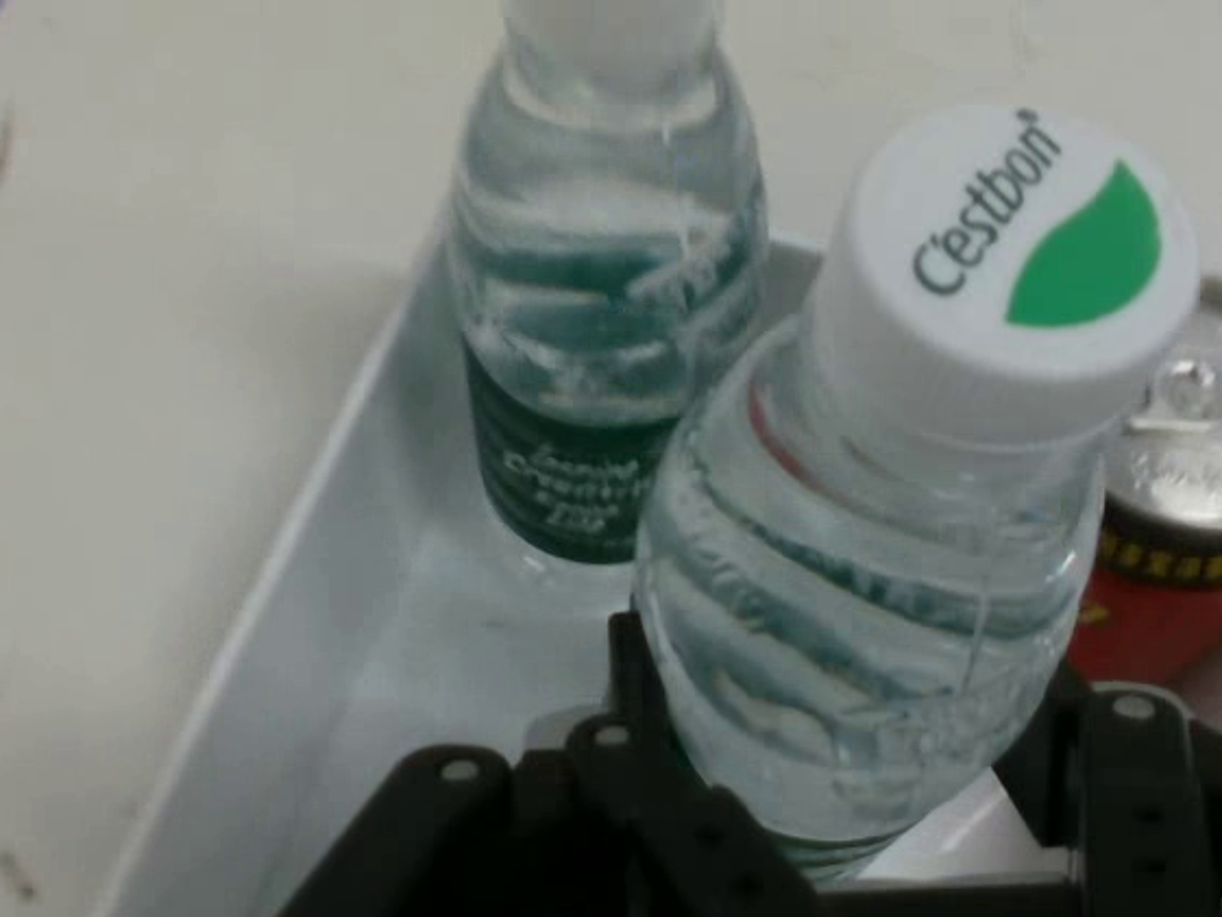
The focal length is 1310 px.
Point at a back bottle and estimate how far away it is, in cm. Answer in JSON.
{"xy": [597, 329], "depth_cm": 22.7}
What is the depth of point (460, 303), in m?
0.248
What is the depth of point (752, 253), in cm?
23.0
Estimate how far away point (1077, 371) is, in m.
0.109
